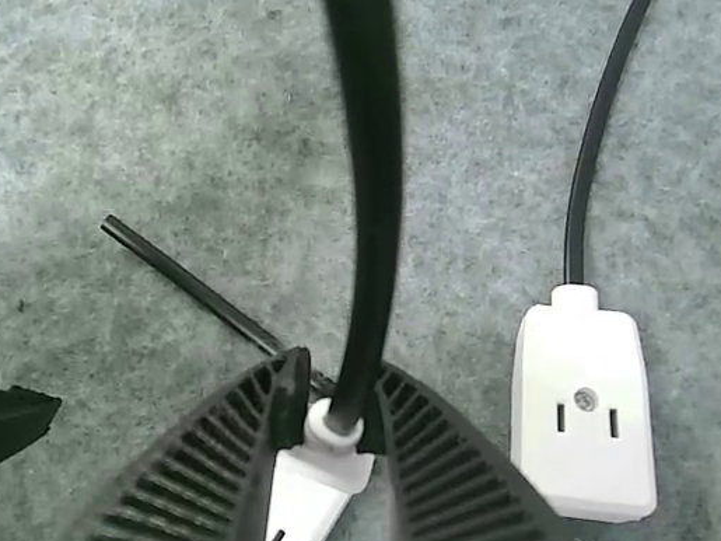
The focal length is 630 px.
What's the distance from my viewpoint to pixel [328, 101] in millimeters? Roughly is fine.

206

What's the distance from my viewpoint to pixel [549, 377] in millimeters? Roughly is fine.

152

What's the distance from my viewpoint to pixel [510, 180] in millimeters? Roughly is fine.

191

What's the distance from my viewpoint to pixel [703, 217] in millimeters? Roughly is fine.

181

